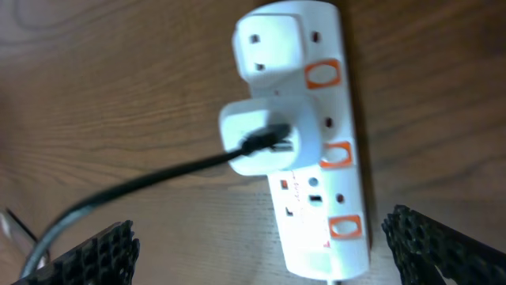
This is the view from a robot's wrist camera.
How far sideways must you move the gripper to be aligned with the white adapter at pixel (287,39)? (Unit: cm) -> 2.3 cm to the right
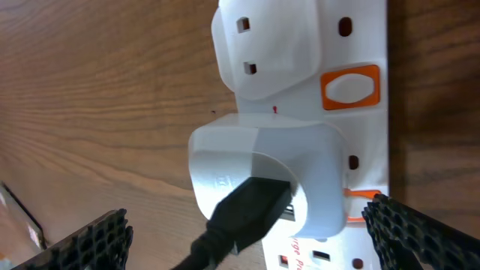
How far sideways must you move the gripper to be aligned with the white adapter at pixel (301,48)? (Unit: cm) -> 2.5 cm to the right
